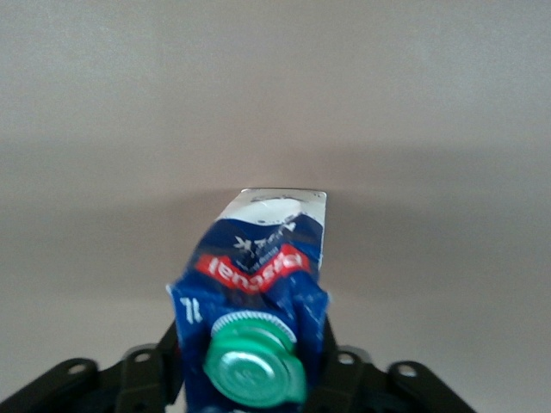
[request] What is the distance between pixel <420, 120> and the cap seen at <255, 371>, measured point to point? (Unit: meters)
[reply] 0.245
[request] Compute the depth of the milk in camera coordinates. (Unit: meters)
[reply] 0.141
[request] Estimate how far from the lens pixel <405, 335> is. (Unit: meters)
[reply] 0.346
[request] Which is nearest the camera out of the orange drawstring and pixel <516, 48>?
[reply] No orange drawstring in this image
